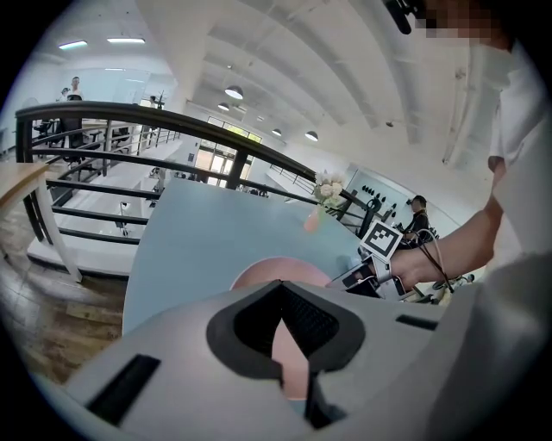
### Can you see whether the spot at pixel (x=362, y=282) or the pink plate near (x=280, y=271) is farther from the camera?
The pink plate near (x=280, y=271) is further.

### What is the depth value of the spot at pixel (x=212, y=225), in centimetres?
It's roughly 34.0 cm from the lens.

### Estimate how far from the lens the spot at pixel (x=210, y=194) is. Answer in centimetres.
Roughly 48.2 cm from the viewpoint.

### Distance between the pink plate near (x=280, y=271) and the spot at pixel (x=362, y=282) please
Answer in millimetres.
Around 177 mm, point to point.

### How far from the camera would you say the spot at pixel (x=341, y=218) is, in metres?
The camera is 1.602 m from the spot at pixel (x=341, y=218).

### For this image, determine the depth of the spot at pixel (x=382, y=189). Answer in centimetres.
About 465.3 cm from the camera.

